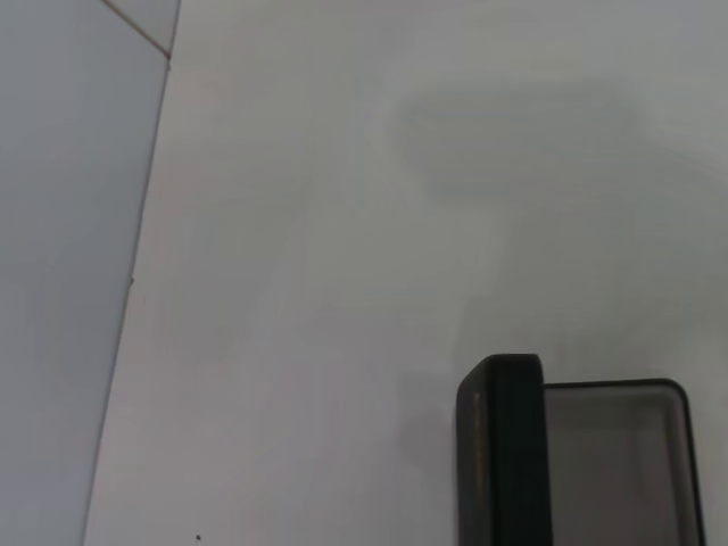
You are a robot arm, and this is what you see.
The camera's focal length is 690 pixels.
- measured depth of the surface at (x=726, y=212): 26.9 centimeters
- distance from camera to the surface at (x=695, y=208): 27.4 centimeters
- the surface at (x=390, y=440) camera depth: 29.7 centimeters
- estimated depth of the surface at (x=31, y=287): 32.4 centimeters
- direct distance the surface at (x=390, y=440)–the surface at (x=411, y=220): 10.1 centimeters
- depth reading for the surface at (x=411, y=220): 32.4 centimeters
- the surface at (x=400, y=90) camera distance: 34.9 centimeters
